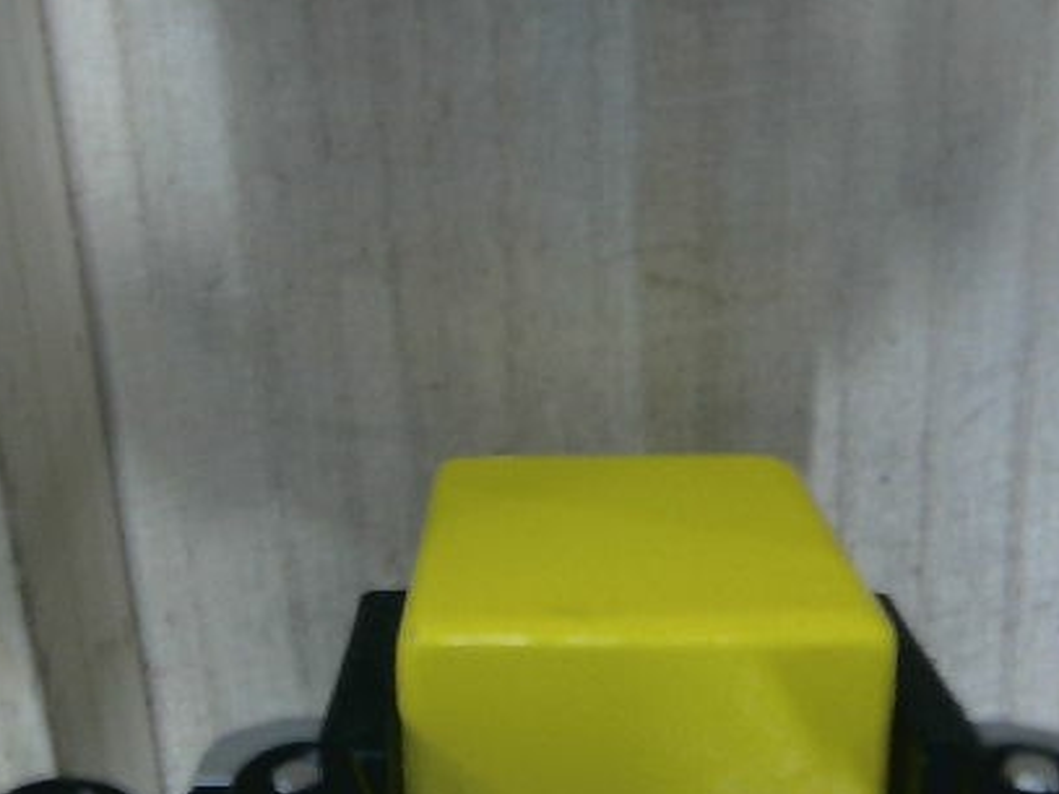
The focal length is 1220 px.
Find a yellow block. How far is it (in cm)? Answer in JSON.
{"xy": [646, 665], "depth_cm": 11.9}
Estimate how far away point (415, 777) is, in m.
0.121
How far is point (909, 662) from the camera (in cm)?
12.9
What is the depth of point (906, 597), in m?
0.189
